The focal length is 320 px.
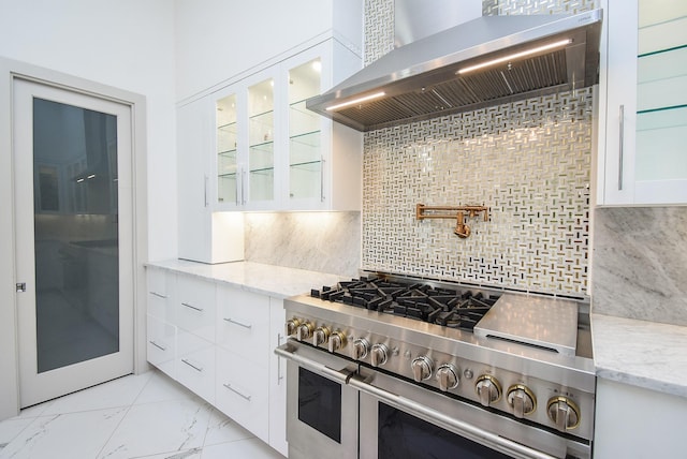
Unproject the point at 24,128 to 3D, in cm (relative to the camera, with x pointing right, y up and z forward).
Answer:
(-222, 70, 219)

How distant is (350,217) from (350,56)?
97cm

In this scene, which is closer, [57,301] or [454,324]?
[454,324]

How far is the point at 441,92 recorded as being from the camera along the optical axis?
4.71 feet

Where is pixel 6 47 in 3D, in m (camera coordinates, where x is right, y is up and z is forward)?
(-2.25, 1.21, 2.11)

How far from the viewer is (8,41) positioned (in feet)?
6.92

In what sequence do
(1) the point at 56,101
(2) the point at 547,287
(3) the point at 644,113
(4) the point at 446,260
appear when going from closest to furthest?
(3) the point at 644,113
(2) the point at 547,287
(4) the point at 446,260
(1) the point at 56,101

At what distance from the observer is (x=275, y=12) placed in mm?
2025

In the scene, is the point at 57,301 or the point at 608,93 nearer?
the point at 608,93

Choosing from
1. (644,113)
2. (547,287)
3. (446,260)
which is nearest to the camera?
(644,113)

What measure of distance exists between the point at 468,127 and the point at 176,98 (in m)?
2.62

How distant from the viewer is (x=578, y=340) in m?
1.05

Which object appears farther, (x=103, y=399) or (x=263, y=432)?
(x=103, y=399)

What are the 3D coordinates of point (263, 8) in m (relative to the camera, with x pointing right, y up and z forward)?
(-0.53, 1.47, 2.10)

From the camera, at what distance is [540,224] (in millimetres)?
1427

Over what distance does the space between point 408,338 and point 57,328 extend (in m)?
2.72

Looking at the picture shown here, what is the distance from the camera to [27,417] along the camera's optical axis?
2.12 metres

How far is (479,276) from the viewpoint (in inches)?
62.7

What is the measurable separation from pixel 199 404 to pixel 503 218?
238cm

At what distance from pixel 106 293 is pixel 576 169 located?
10.8 ft

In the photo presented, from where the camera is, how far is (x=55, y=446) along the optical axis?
72.7 inches

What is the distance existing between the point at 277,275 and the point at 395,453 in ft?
4.21

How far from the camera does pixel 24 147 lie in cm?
220
